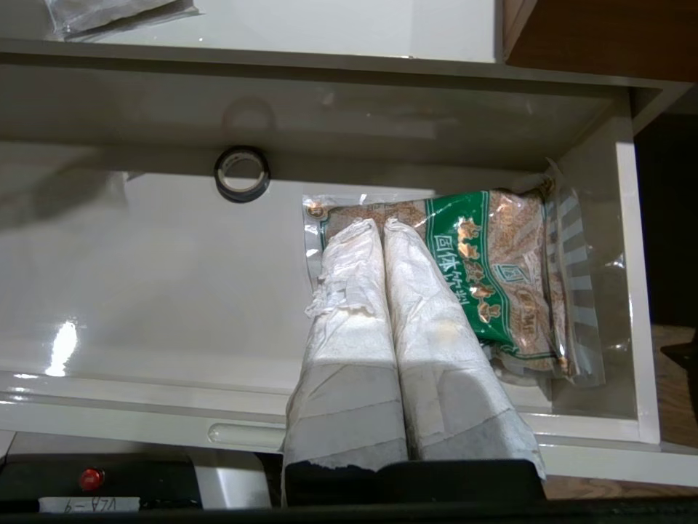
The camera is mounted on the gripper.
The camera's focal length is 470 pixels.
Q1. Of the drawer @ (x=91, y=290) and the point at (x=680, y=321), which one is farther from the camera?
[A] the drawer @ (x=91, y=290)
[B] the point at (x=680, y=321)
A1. B

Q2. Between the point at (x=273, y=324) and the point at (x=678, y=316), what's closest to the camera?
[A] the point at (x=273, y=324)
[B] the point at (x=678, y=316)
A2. A

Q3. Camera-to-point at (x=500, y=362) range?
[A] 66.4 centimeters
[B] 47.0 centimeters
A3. B

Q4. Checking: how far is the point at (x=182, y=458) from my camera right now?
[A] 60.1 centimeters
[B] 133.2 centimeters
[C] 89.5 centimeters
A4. A

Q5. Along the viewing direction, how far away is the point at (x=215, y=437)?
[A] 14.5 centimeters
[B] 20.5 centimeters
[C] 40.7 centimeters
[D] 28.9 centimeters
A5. D

